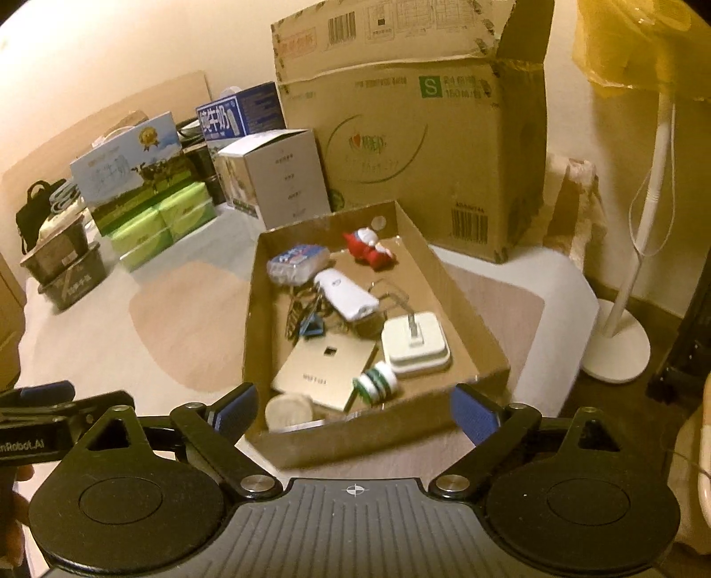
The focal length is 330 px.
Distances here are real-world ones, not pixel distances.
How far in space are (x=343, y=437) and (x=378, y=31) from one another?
1.492 feet

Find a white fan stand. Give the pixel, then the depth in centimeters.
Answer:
(618,346), 74.8 centimeters

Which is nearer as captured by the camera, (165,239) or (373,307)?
(373,307)

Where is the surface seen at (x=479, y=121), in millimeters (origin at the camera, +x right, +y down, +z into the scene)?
(142, -210, 314)

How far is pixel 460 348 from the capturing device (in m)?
0.33

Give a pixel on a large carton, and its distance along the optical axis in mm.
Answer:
(414, 147), 396 mm

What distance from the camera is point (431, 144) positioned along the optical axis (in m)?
0.38

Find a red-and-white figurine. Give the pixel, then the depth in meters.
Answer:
(369, 246), 0.437 meters

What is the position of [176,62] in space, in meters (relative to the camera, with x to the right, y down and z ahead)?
(-1.024, -1.422, 1.322)

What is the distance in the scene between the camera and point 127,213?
618 millimetres

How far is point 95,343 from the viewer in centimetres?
45.4

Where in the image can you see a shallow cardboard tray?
(255,284)

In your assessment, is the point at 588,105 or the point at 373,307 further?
the point at 588,105

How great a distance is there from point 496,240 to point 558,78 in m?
0.67

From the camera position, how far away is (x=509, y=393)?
0.28 m

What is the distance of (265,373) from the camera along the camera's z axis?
1.076 feet

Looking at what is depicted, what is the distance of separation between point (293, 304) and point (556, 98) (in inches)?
34.36

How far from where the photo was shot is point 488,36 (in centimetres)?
23.9

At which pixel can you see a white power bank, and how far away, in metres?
[346,293], 0.372 metres

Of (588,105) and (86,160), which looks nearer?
(86,160)

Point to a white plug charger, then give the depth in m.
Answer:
[416,339], 0.312 m

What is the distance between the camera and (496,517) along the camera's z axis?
0.04 metres

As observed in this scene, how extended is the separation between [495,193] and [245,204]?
395 millimetres
